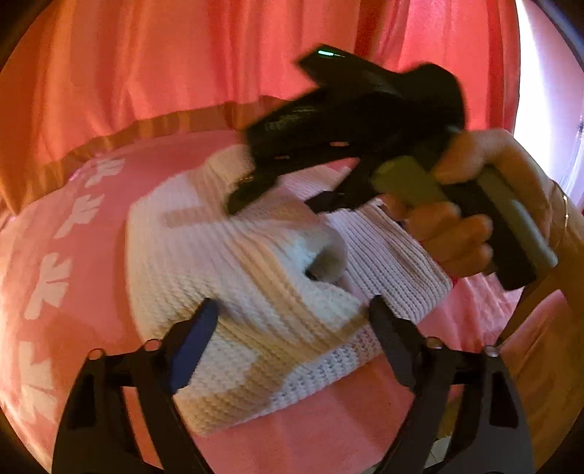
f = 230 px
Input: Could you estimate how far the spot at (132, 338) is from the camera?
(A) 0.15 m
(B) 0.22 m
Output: A
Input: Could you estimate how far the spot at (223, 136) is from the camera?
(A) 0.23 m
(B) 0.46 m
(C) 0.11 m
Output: B
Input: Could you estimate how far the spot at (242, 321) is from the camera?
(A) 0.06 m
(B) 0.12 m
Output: B
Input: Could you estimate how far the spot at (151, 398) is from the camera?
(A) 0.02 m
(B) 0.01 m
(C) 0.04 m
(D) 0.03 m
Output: C
